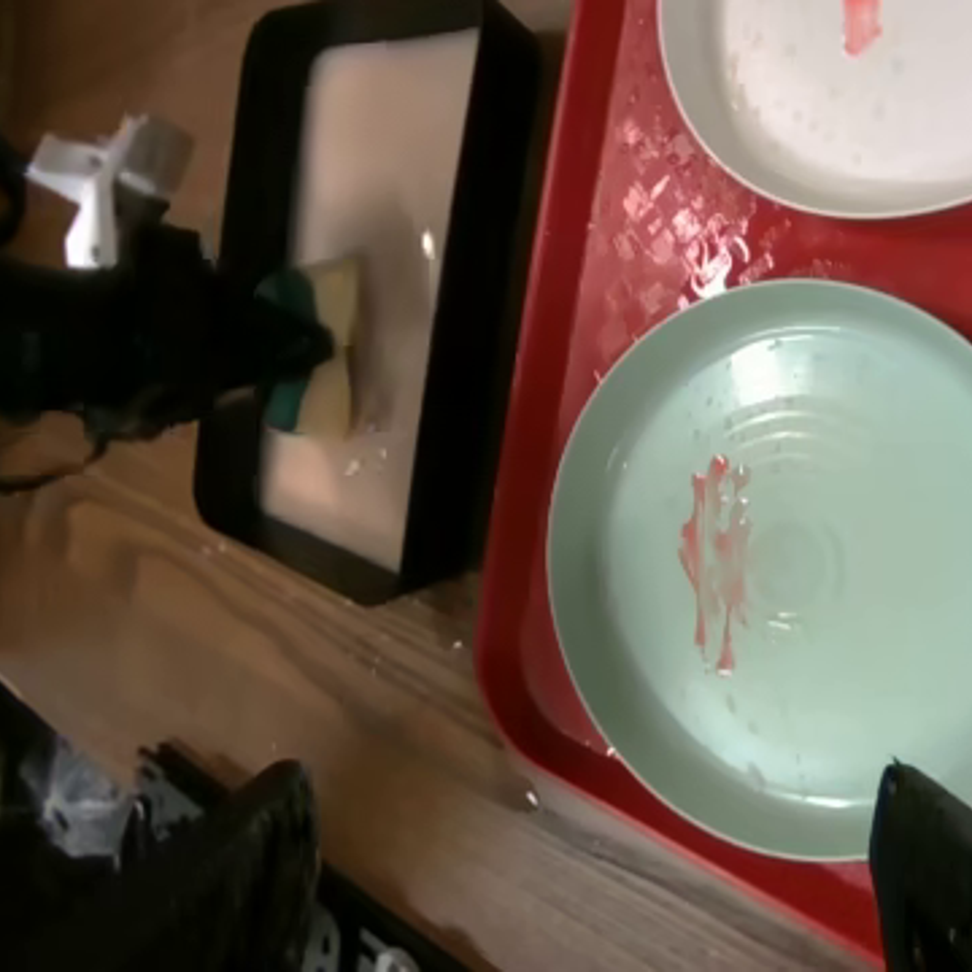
Q1. How far laterally do the gripper fingers have to travel to be aligned with the turquoise plate at (822, 565), in centimeters? Number only. Use signs: + is right.
A1. 7.4

Q2. Camera-to-turquoise plate at (822, 565) range, in centimeters? Number only.
A2. 29.0

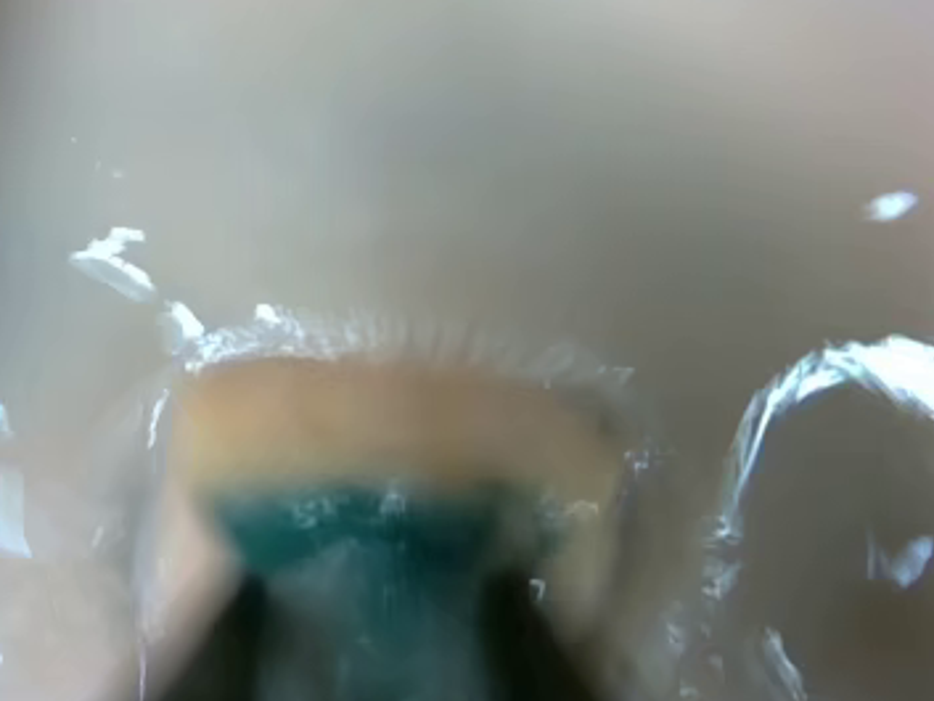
Q3. Camera-to-sponge at (382, 525) range, in centimeters? Number only.
A3. 9.7

